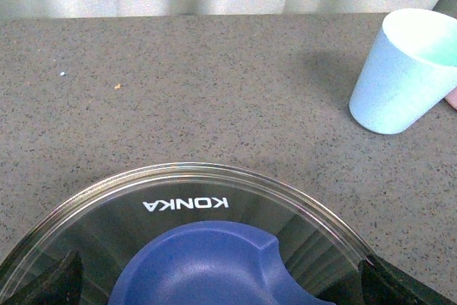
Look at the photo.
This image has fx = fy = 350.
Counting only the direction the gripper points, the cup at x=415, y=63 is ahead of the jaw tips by 181 mm.
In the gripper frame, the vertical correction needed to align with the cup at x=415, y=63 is 27 mm up.
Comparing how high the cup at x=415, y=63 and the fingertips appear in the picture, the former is higher.
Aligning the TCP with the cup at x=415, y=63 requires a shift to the right.
